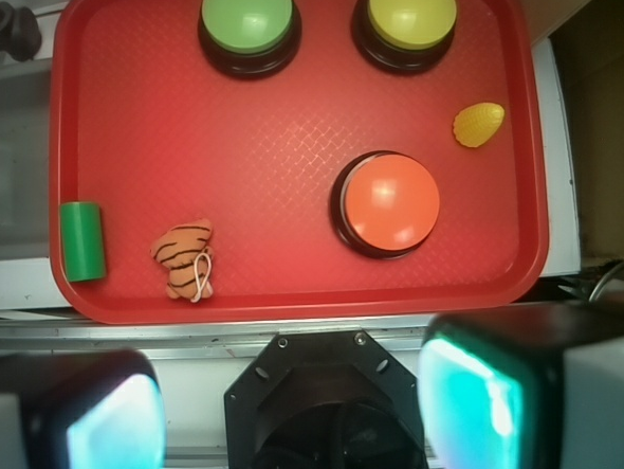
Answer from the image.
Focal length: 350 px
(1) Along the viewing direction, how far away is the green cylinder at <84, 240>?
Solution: ~0.255 m
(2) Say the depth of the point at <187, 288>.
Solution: ~0.248 m
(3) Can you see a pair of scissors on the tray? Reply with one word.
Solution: No
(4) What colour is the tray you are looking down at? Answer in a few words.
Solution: Bright red.
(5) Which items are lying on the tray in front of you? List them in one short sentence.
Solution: The tray holds three round push buttons (green, yellow and orange), a small yellow corn-shaped piece, a green cylinder and a small striped tiger-like toy with a string loop.
